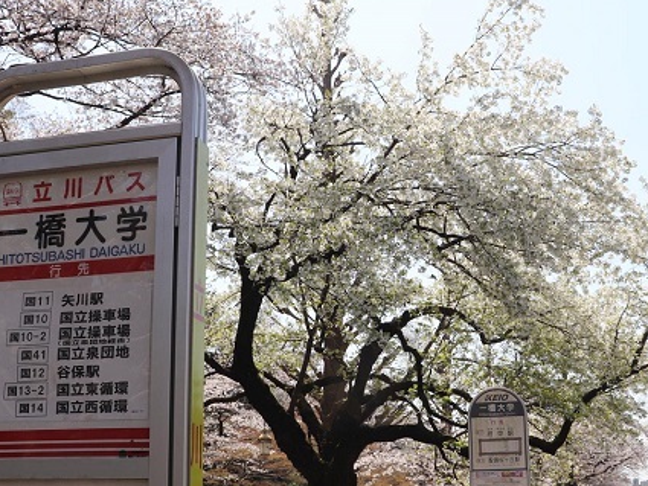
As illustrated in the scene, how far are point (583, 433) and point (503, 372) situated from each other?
429cm

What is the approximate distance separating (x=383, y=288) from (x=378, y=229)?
108 cm

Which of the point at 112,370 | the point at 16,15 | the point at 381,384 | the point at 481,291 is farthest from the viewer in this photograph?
the point at 381,384

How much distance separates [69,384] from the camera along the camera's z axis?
9.69 ft

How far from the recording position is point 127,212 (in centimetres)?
302

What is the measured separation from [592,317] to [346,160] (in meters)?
6.23

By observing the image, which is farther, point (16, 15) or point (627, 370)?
point (627, 370)

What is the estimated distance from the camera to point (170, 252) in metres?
2.86

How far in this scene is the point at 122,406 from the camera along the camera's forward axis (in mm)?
2858

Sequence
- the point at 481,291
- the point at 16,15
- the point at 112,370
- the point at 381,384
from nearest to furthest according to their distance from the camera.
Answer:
the point at 112,370 < the point at 16,15 < the point at 481,291 < the point at 381,384

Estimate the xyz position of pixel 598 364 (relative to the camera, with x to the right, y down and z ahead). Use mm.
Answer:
(4312, 1917, 12877)

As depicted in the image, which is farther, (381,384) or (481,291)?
(381,384)

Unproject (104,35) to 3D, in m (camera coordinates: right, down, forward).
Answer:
(-2.68, -2.54, 10.65)

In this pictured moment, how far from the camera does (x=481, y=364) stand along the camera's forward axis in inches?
530

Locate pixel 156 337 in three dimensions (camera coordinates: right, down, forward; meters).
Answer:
(-0.55, 0.31, 2.80)

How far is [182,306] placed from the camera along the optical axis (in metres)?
2.76

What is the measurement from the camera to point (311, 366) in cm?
1584

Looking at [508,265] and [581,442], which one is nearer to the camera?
[508,265]

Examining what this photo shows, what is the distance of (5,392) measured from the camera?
9.91ft

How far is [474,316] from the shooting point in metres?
13.5

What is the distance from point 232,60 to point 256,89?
783mm

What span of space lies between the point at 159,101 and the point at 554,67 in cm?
568

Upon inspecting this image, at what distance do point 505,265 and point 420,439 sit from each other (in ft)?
11.9
